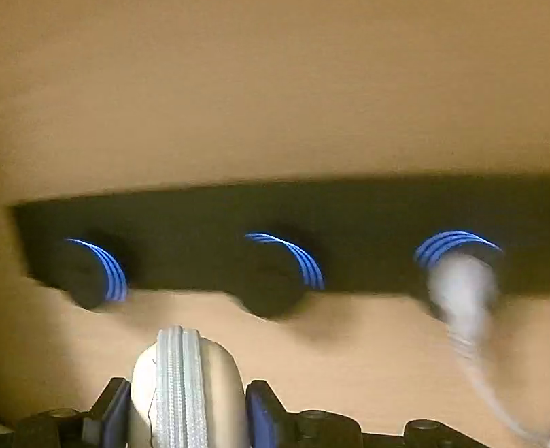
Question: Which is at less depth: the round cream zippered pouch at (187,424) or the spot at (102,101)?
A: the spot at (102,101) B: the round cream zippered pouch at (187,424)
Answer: B

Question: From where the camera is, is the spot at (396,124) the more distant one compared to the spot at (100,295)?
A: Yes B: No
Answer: B

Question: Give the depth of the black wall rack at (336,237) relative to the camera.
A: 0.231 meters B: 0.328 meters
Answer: B

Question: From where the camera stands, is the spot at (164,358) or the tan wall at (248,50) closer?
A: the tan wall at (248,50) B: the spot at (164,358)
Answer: B

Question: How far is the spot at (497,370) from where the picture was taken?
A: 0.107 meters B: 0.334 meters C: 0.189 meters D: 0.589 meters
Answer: B

